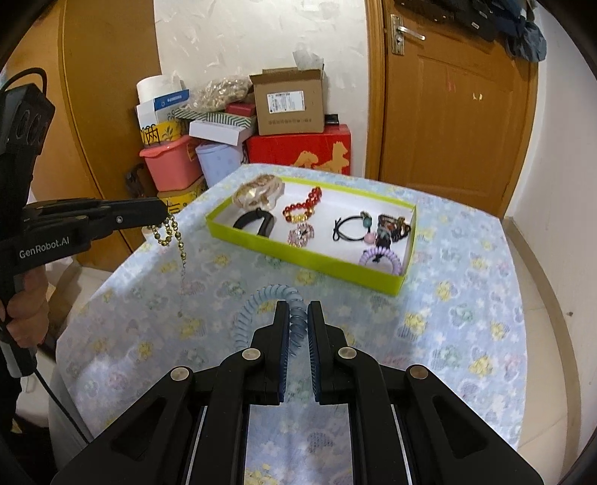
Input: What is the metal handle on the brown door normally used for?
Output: It is normally used for opening and closing the door.
Input: Now determine: the spot at pixel <319, 417> or the spot at pixel <176, 96>, which is farther from the camera?
Output: spot at pixel <176, 96>
Input: What depth would a depth sensor at the camera report for the blue floral cloth at <448, 318> in millimetres? Just the number.
Output: 207
Input: The blue floral cloth at <448, 318> and the spot at pixel <176, 96>: distance in millimetres? Just the number.
Output: 1101
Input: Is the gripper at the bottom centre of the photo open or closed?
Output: Slightly open
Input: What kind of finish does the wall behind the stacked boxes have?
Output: A rough, textured white finish
